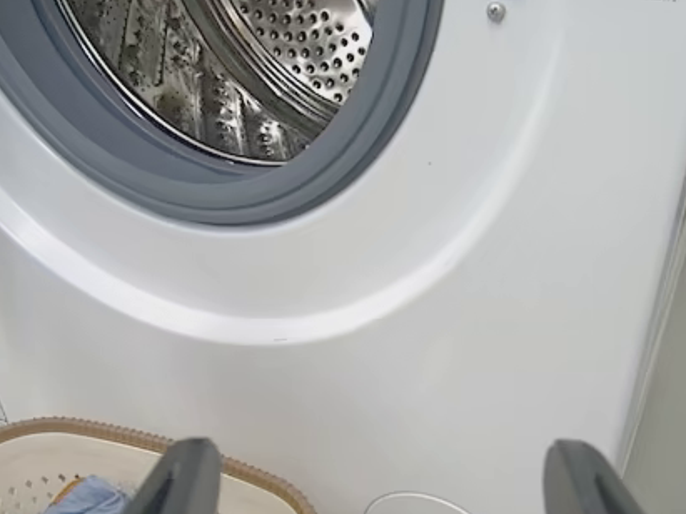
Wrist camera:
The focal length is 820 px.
Input: Does point (75, 434) appear deeper in the image than point (685, 24)?
Output: yes
Input: Of point (474, 102) and point (104, 369), is the latter farther from the camera?
Output: yes
Input: Which of these two is further from the camera: point (585, 179), point (249, 506)?
Output: point (249, 506)
Input: what is distance of point (337, 371) to the camera
Use cm.
Output: 50.8 cm
